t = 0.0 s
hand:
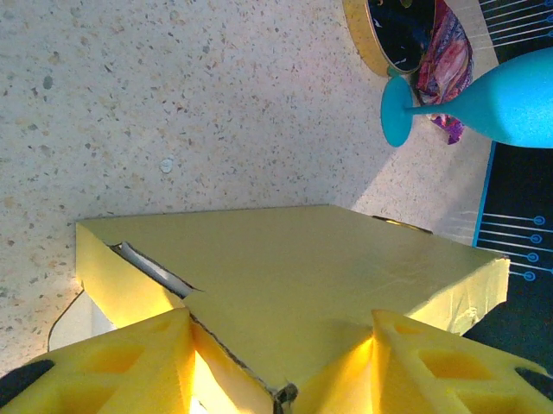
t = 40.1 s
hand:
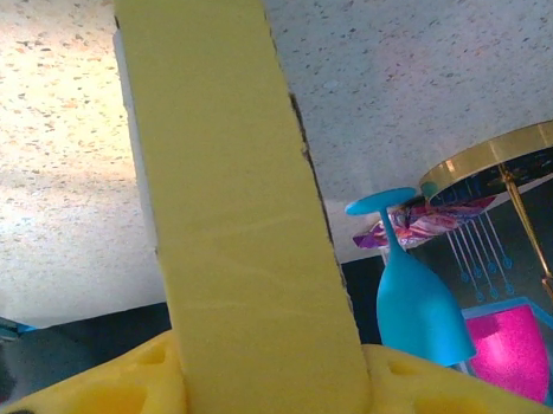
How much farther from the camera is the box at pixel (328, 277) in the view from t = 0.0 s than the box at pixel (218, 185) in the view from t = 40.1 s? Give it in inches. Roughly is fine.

2 inches

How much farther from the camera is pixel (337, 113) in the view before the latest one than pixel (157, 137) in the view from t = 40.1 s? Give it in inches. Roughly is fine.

8 inches

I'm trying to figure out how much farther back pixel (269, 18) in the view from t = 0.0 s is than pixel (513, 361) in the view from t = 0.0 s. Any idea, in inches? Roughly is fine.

6 inches

